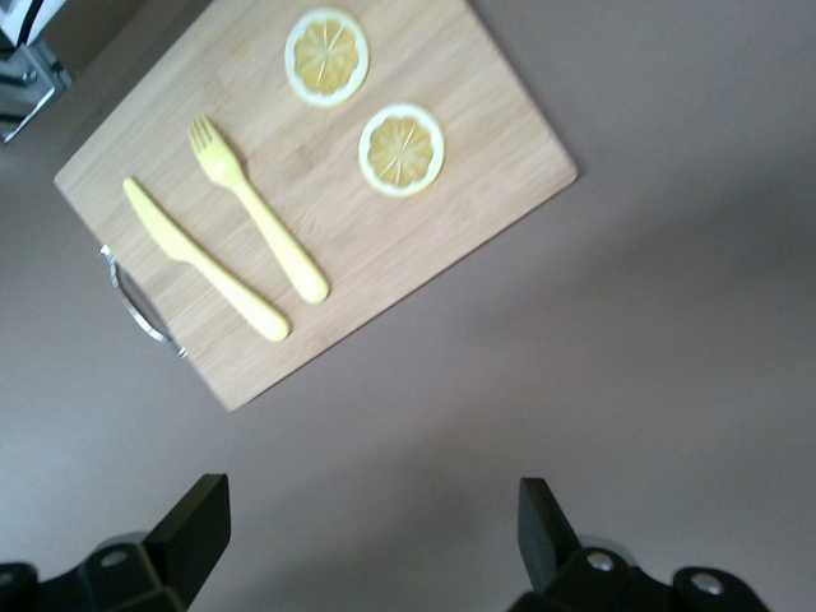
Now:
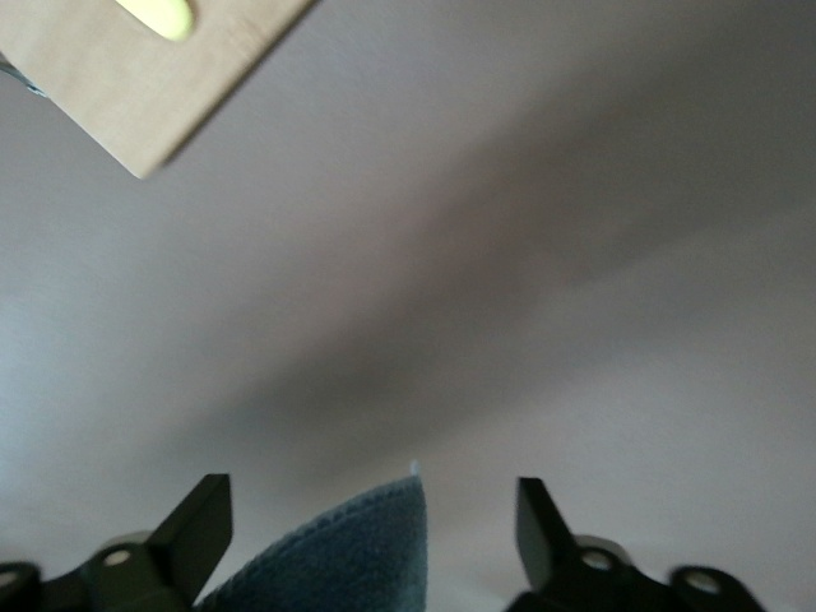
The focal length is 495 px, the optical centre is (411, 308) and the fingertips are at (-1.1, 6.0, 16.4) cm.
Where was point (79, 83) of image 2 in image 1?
[210, 353]
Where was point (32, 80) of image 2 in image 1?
[183, 348]
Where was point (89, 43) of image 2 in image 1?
[225, 335]
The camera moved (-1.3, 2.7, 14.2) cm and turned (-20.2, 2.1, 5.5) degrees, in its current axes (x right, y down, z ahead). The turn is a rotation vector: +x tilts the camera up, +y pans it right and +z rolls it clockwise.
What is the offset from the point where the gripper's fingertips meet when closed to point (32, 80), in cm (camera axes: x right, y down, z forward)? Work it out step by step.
Same point in image 1: (183, 348)
Lens distortion: small
Corrected for the turn = (183, 348) rotated by (20.2, -2.1, -5.5) degrees = (150, 194)
Parallax in x = 150 - 32 = 118 px
Pixels from centre = 150 - 411 = -261 px
Depth = (focal length * move right - pixels from centre * move ahead) / parallax = (495 * (-1.3) - (-261) * 14.2) / 118 = (-643.5 - (-3706.2)) / 118 = 3062.7 / 118 = 26.0 cm
Right of the camera: about -20.1 cm
Down from the camera: about -12.1 cm
From the fingertips = (right, down, depth) - fingertips = (-20.1, -12.1, 26.0) - (-1.1, 6.0, 16.4) = (-19.0, -18.1, 9.6) cm
Between the fingers? no
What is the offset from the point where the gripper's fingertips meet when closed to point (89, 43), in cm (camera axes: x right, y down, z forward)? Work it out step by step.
Same point in image 1: (225, 335)
Lens distortion: small
Corrected for the turn = (225, 335) rotated by (20.2, -2.1, -5.5) degrees = (191, 175)
Parallax in y = 175 - 43 = 132 px
Pixels from centre = 175 - 308 = -133 px
Depth = (focal length * move down - pixels from centre * move ahead) / parallax = (495 * 2.7 - (-133) * 14.2) / 132 = (1336.5 - (-1888.6)) / 132 = 3225.1 / 132 = 24.4 cm
Right of the camera: about -16.0 cm
Down from the camera: about -13.1 cm
From the fingertips = (right, down, depth) - fingertips = (-16.0, -13.1, 24.4) - (-1.1, 6.0, 16.4) = (-14.9, -19.1, 8.0) cm
Between the fingers? no
